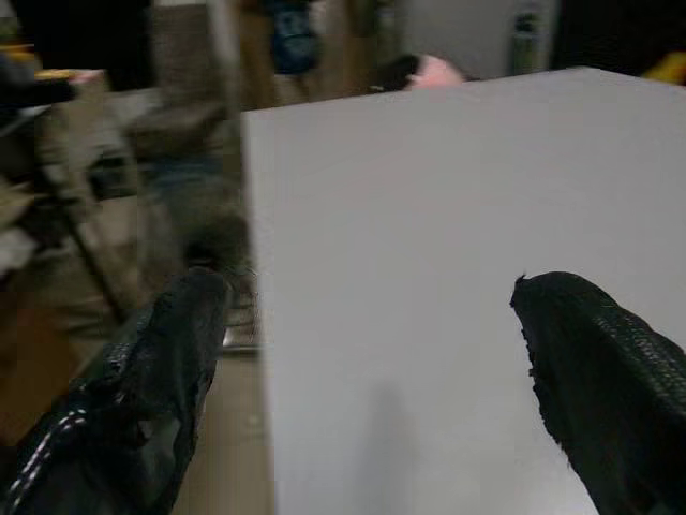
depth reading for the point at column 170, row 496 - 70 mm.
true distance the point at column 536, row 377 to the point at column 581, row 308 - 22 mm.
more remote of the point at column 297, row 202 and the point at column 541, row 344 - The point at column 297, row 202.
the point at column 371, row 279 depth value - 315 mm.
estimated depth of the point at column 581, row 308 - 76 mm.
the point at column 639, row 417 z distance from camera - 63 mm.
